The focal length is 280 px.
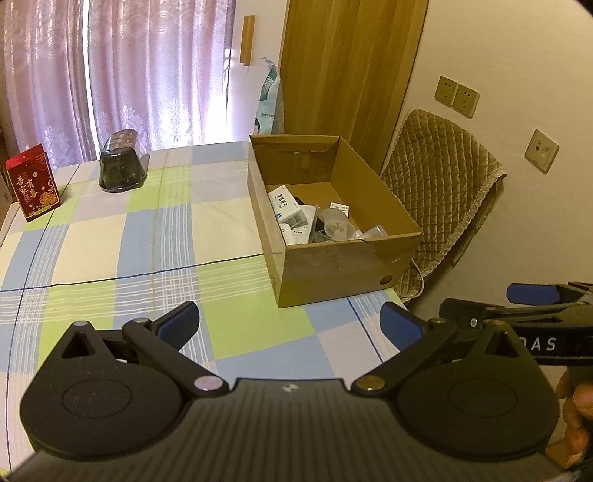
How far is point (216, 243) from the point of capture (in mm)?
487

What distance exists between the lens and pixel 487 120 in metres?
0.59

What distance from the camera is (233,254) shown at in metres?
0.47

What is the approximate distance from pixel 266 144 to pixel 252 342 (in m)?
0.40

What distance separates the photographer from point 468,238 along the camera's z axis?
73.6cm

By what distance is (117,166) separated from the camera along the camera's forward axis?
1.746 ft

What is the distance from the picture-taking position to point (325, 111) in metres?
0.83

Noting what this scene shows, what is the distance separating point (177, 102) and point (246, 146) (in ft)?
2.93

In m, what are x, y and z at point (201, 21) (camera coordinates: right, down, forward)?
(-0.458, -1.112, 1.054)

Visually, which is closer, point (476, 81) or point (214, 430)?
point (214, 430)

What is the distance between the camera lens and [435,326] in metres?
0.09

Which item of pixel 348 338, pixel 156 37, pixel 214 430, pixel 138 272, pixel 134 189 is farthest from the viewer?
pixel 156 37

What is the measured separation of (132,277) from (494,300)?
3.066 feet

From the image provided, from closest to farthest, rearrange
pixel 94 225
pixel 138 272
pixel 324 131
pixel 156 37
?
pixel 138 272 → pixel 94 225 → pixel 324 131 → pixel 156 37

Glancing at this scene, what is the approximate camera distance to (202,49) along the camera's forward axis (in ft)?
3.83

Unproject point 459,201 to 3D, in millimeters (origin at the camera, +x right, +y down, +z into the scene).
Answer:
(487, -101, 689)

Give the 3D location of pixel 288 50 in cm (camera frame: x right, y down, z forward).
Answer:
(-0.4, -52.1, 64.9)

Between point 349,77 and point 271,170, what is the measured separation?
45.4 centimetres

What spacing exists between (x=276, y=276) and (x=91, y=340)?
329 mm

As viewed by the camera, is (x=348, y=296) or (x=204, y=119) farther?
(x=204, y=119)

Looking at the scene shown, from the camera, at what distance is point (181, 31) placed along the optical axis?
1.05 metres

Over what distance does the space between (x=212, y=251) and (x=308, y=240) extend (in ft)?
0.55

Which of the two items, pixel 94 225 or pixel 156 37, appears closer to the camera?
pixel 94 225
